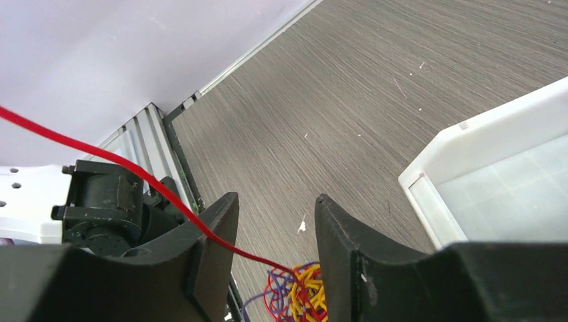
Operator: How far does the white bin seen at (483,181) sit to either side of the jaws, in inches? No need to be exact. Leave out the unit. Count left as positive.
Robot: -8
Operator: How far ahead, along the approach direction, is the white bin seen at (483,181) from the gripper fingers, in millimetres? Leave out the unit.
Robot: 76
